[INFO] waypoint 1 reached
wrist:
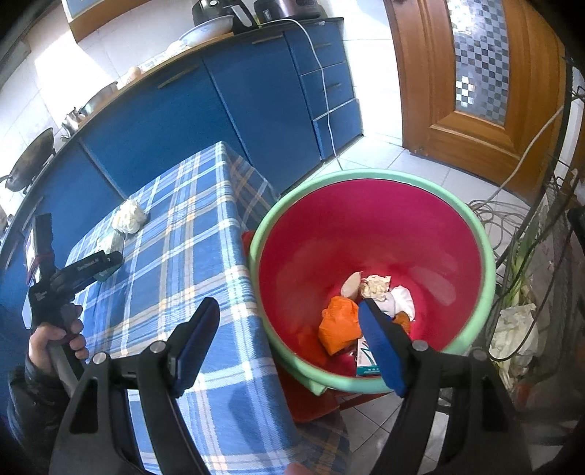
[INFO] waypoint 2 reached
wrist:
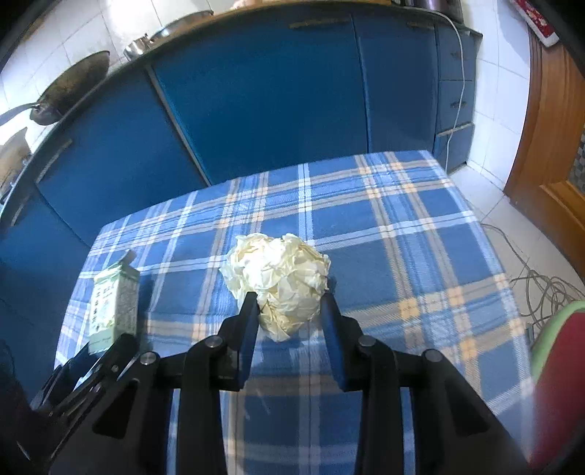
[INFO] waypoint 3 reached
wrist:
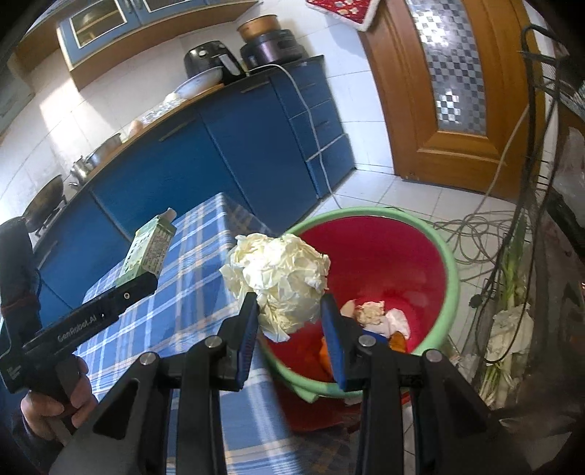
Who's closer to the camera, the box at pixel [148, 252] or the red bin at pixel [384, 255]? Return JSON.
{"result": "box"}
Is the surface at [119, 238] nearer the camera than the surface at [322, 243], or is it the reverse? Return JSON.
{"result": "surface at [322, 243]"}
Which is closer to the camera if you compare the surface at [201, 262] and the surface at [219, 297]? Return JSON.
{"result": "surface at [219, 297]"}
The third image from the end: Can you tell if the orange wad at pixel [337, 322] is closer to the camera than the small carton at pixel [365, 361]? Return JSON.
{"result": false}
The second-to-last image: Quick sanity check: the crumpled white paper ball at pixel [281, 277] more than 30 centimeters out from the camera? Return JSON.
{"result": false}
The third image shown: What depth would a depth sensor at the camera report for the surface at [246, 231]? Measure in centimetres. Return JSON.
{"result_cm": 52.5}
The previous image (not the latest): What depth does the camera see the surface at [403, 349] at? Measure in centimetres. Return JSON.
{"result_cm": 11.3}
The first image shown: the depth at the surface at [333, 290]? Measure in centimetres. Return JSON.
{"result_cm": 39.8}
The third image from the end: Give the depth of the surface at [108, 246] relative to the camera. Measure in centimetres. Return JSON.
{"result_cm": 26.2}
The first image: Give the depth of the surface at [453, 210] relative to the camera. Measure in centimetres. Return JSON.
{"result_cm": 19.3}
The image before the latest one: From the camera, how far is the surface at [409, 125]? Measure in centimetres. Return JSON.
{"result_cm": 61.6}
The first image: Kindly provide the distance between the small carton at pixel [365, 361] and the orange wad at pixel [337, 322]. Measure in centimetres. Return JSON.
{"result_cm": 7.9}
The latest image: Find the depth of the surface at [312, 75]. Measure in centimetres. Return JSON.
{"result_cm": 94.5}
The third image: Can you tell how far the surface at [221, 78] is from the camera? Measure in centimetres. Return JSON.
{"result_cm": 69.8}
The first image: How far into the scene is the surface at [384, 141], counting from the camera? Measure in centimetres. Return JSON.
{"result_cm": 118.8}
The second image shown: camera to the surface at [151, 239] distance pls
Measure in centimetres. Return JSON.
{"result_cm": 25.1}
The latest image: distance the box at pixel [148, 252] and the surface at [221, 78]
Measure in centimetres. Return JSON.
{"result_cm": 85.5}
